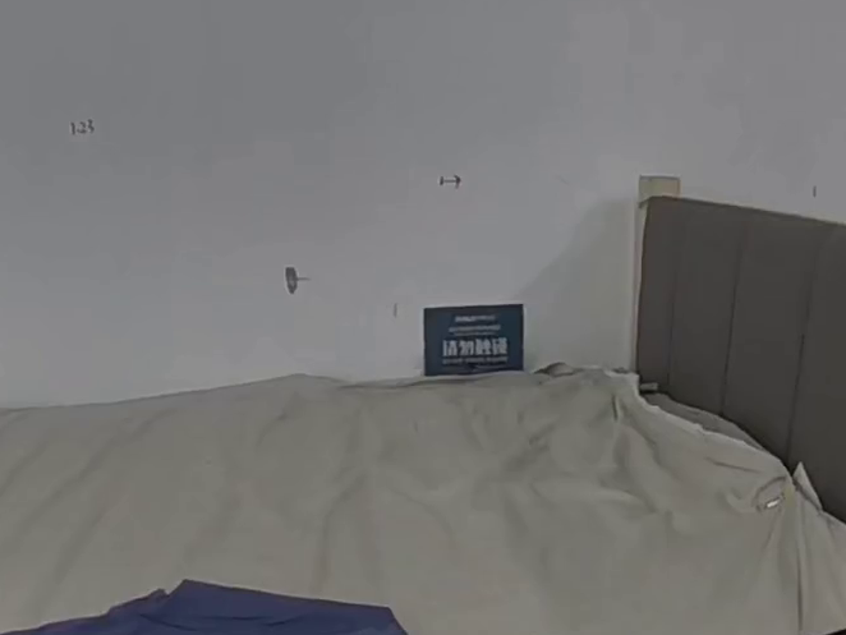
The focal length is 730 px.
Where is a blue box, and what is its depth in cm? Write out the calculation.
Position in the image: (458, 339)
Opposite edges: (424, 342), (523, 336)
Apparent size = sqrt((523 - 424)**2 + (342 - 336)**2) = 99 px
Real size ~ 18.0 cm
Depth = focal length * real size / apparent size = 730 * 18.0 / 99 = 132.7 cm
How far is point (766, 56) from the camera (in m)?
1.112
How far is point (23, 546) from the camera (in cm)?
70.9
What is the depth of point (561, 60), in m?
1.120
